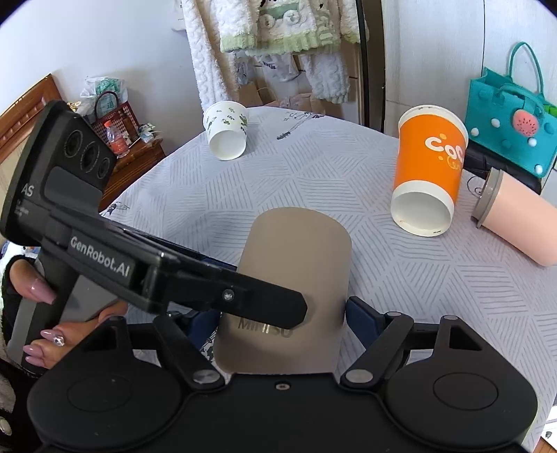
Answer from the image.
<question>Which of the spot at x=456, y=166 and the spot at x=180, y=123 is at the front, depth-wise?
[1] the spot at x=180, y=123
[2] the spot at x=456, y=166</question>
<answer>2</answer>
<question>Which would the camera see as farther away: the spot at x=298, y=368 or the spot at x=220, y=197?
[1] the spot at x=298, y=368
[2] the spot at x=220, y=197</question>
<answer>2</answer>
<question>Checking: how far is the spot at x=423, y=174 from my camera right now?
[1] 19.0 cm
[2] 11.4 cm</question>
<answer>1</answer>
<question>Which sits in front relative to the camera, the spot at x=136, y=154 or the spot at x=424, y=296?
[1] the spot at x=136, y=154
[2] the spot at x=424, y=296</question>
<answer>2</answer>
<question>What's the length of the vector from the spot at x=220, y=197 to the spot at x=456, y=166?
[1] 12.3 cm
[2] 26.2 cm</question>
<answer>2</answer>
